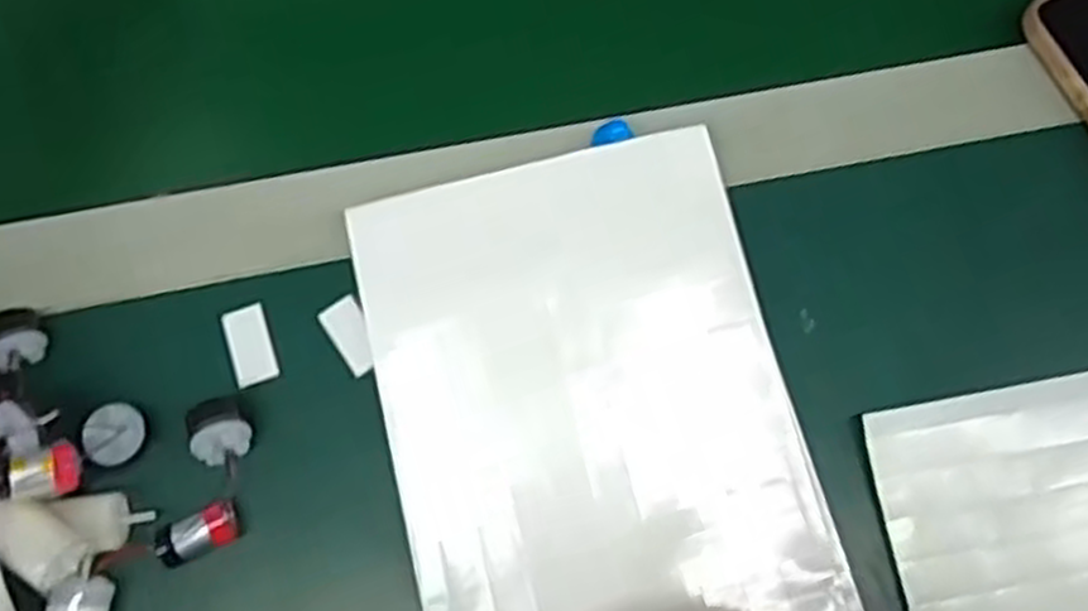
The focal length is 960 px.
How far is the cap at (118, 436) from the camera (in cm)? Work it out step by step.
Endpoints: (80, 436), (148, 436)
Actual span ~ 2.5 cm
Span in the image = 148 - 80 = 68 px
Distance = focal length * actual span / span in the image = 960 * 2.5 / 68 = 35.3 cm
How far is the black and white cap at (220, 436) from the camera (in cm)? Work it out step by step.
Endpoints: (230, 397), (230, 476)
Actual span ~ 3.0 cm
Span in the image = 476 - 397 = 79 px
Distance = focal length * actual span / span in the image = 960 * 3.0 / 79 = 36.5 cm
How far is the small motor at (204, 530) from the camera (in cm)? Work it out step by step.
Endpoints: (155, 553), (240, 515)
Actual span ~ 3.4 cm
Span in the image = sqrt((240 - 155)**2 + (553 - 515)**2) = 93 px
Distance = focal length * actual span / span in the image = 960 * 3.4 / 93 = 35.1 cm
